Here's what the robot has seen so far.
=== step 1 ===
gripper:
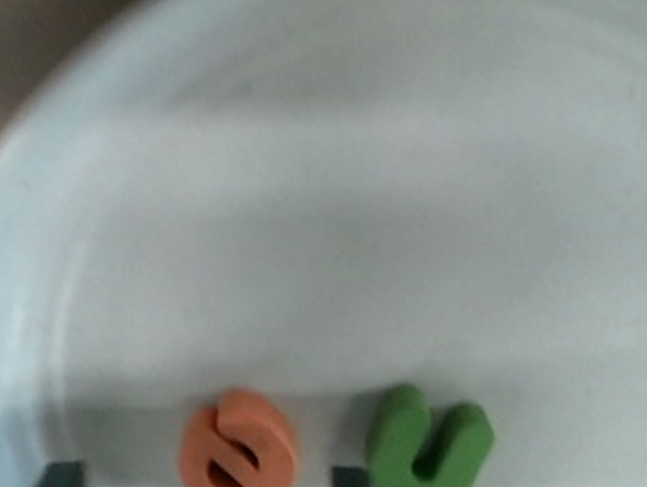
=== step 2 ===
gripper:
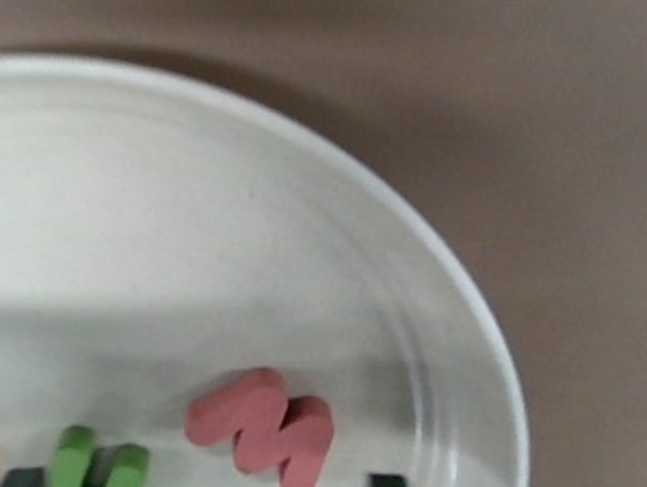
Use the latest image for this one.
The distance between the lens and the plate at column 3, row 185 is 16.8 centimeters.
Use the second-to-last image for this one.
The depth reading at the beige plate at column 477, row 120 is 15.7 centimeters.
